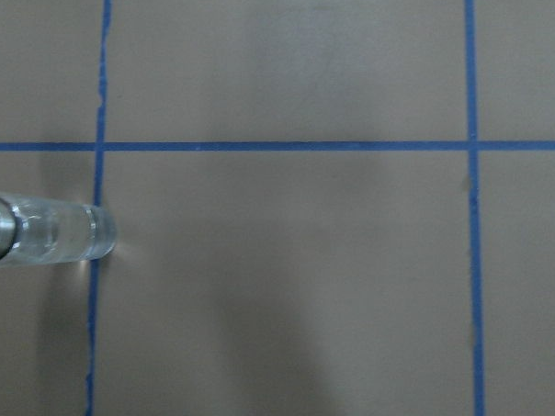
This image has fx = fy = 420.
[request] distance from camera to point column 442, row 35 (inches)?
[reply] 17.7 inches
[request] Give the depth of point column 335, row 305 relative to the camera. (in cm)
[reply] 44.4 centimeters
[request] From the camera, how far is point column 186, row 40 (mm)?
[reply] 474 millimeters
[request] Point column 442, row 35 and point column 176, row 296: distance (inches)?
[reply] 15.7 inches
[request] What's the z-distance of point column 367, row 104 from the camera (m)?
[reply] 0.454 meters
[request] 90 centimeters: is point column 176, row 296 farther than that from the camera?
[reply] No
